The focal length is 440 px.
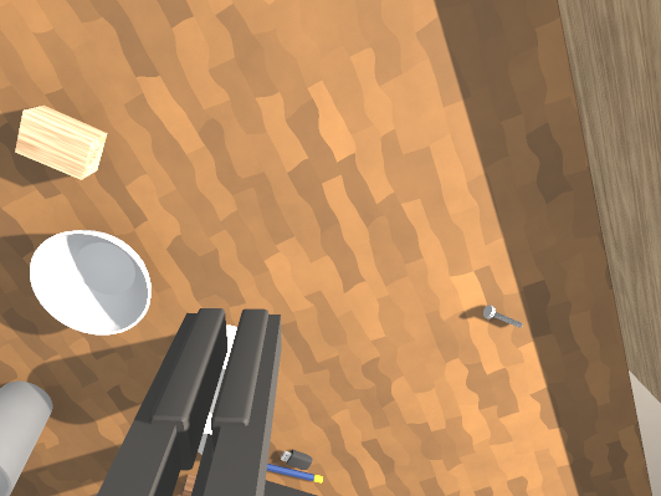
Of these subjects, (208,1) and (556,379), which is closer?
(208,1)

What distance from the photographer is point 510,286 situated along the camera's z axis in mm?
475

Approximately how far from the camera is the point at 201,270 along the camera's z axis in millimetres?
453

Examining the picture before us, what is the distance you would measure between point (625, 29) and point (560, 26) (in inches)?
6.15

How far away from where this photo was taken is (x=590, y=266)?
468mm

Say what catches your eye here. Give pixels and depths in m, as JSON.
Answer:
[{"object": "bowl", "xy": [91, 281], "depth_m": 0.449}, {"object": "bolt", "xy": [492, 312], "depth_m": 0.472}, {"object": "block", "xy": [60, 142], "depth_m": 0.362}, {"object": "pencil", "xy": [295, 473], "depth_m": 0.577}]

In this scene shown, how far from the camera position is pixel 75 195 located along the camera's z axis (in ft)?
1.36

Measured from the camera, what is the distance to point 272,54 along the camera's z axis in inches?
14.53

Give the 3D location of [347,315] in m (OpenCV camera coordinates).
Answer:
(0.017, 0.072, 0.483)

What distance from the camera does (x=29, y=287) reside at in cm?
45.4

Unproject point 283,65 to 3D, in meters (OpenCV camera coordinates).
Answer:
(-0.040, -0.155, 0.373)

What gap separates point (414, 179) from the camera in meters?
0.42

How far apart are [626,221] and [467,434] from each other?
0.35m

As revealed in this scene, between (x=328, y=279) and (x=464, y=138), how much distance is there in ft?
0.61

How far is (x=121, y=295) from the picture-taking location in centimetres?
45.6

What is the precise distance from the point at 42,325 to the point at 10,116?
227mm
